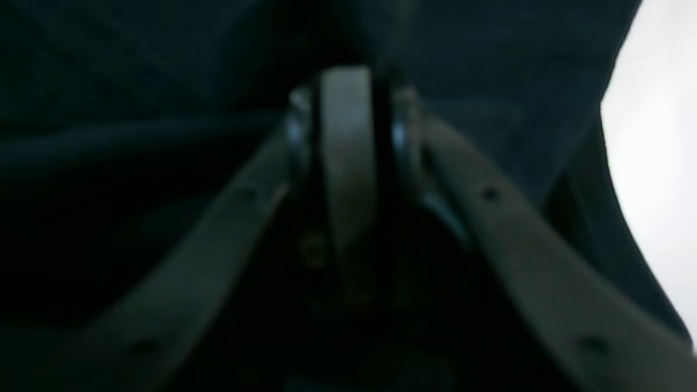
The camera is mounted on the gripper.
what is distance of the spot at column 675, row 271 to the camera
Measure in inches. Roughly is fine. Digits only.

8

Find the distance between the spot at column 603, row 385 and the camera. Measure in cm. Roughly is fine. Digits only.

5

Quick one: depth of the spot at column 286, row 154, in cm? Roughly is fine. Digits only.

9

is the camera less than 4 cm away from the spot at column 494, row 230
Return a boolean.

False

